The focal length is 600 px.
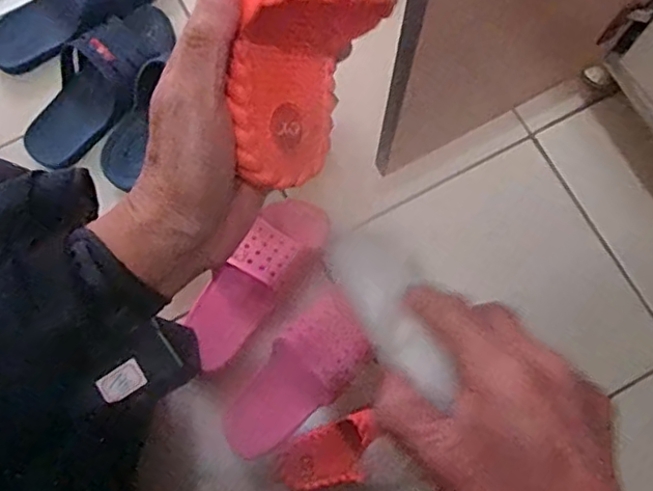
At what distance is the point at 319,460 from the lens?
70.1 cm

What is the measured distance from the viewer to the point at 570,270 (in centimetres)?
81.1

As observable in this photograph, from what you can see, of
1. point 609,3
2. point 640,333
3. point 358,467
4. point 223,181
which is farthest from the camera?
point 640,333

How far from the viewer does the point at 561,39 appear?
1.947ft

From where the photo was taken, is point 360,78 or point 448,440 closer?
point 448,440

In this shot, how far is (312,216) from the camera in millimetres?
744

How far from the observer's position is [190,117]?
27.7 cm

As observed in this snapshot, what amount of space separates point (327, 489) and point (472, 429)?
48.6 centimetres

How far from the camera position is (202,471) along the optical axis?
691 mm

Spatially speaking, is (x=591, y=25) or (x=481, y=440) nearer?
(x=481, y=440)

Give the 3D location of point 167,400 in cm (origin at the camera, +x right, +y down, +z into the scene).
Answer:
(-19.1, 18.5, 71.9)

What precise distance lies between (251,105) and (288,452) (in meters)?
0.511

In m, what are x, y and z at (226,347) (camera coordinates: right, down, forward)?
(-0.123, 0.124, 0.736)

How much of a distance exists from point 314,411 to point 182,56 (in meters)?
0.517

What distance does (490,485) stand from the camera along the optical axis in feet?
0.819

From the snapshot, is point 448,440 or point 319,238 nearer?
point 448,440

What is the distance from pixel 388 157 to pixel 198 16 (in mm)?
373

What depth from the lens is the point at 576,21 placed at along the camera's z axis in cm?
57.4

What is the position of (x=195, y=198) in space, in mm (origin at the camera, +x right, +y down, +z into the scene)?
(-64, -23, 292)

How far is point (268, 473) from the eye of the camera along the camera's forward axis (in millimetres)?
698

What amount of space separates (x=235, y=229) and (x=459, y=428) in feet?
0.488

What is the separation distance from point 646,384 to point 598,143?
31.8 cm

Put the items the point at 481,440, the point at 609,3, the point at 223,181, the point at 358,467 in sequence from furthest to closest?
the point at 358,467
the point at 609,3
the point at 223,181
the point at 481,440
